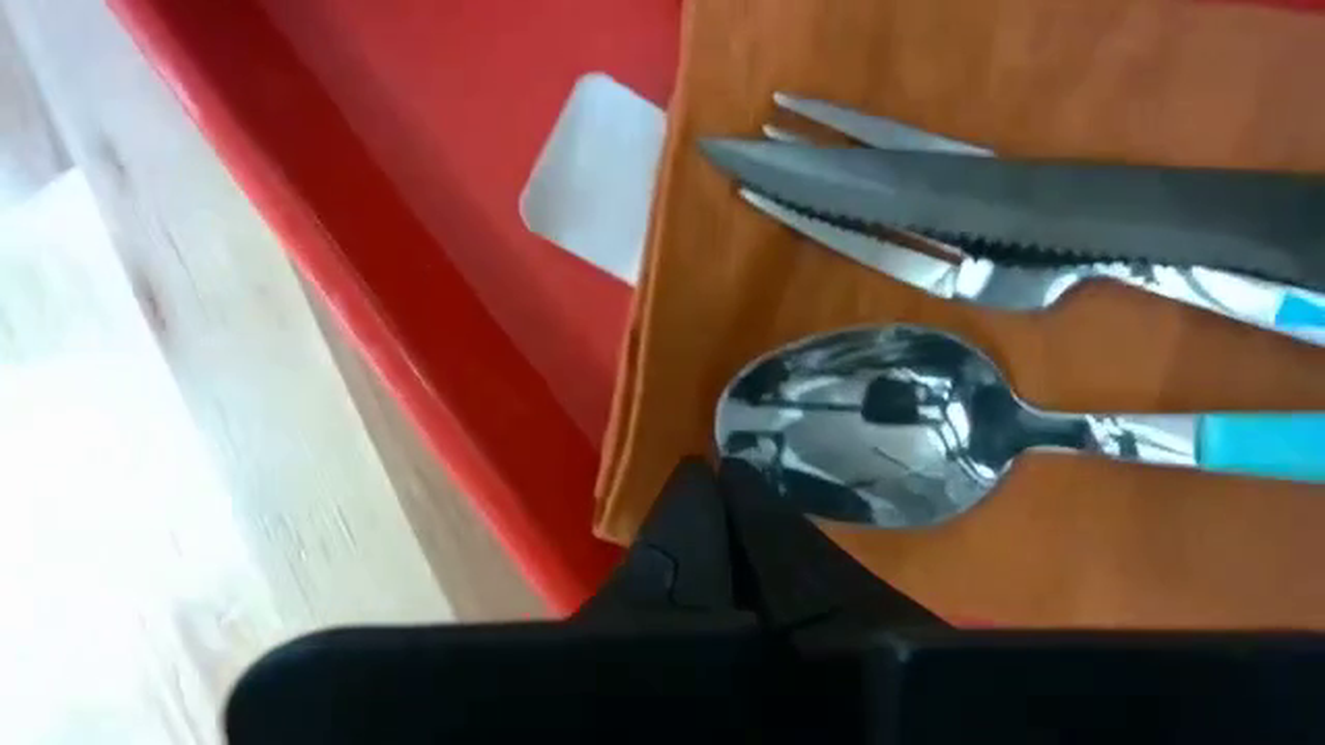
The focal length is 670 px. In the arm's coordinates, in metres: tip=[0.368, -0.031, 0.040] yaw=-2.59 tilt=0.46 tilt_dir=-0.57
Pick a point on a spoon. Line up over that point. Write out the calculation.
Spoon: pixel (880, 423)
Going straight down, the gripper lands at: (748, 479)
Error right in the image ~ 0.026 m
Error up in the image ~ 0.012 m
Image right, in the arm's axes = (cos(yaw), sin(yaw)) = (cos(-2.59), sin(-2.59)) = (-0.852, -0.524)
Image up, in the arm's axes = (-sin(yaw), cos(yaw)) = (0.524, -0.852)
Move = error right * image right + error up * image up = 0.026 * (-0.852, -0.524) + 0.012 * (0.524, -0.852) = (-0.016, -0.024) m
New position = tip + move = (0.368, -0.031) + (-0.016, -0.024) = (0.352, -0.055) m
Distance to move = sqrt((-0.016)**2 + (-0.024)**2) = 0.029 m
Lined up already (within 0.02 m)? 0.029 >= 0.02, so no
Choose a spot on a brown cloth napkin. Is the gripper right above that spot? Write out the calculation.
Brown cloth napkin: pixel (1102, 545)
Going straight down, the gripper lands at: (748, 479)
Error right in the image ~ 0.068 m
Error up in the image ~ -0.012 m
Image right, in the arm's axes = (cos(yaw), sin(yaw)) = (cos(-2.59), sin(-2.59)) = (-0.852, -0.524)
Image up, in the arm's axes = (-sin(yaw), cos(yaw)) = (0.524, -0.852)
Move = error right * image right + error up * image up = 0.068 * (-0.852, -0.524) + (-0.012) * (0.524, -0.852) = (-0.064, -0.025) m
New position = tip + move = (0.368, -0.031) + (-0.064, -0.025) = (0.304, -0.056) m
Distance to move = sqrt((-0.064)**2 + (-0.025)**2) = 0.069 m
Lined up (within 0.02 m)? 0.069 >= 0.02, so no
